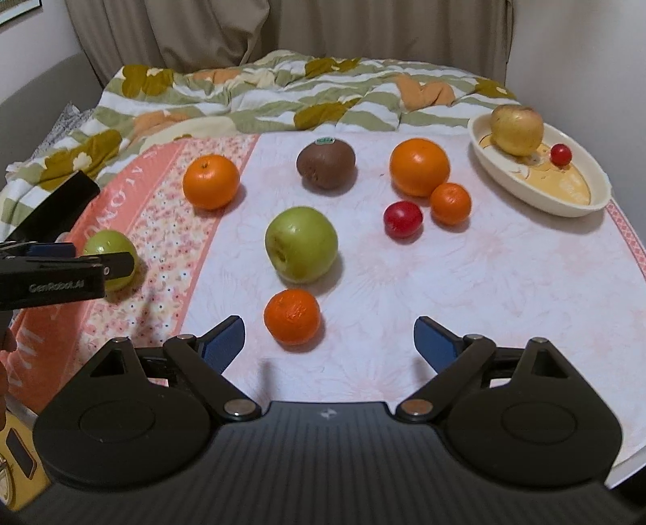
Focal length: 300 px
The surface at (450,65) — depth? That's 1.229 metres.
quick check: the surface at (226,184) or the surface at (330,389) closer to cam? I'd say the surface at (330,389).
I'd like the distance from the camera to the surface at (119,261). 0.180 metres.
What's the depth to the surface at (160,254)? Looks like 0.252 metres.
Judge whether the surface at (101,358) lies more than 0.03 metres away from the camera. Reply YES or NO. YES
